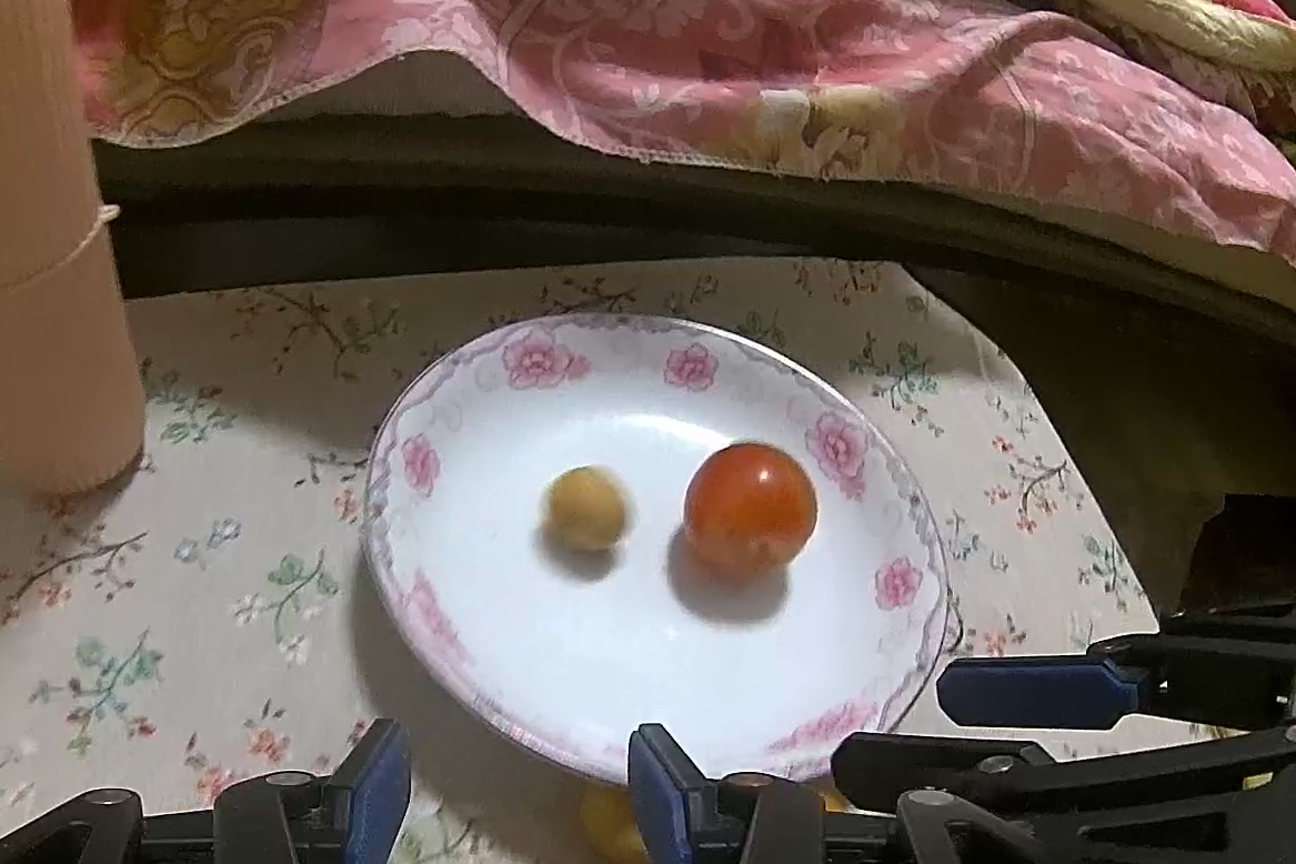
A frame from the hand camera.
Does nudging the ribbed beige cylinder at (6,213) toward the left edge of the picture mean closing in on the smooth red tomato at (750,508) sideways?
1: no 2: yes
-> 1
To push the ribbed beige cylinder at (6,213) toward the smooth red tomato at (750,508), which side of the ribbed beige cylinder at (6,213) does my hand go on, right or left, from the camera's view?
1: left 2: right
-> 1
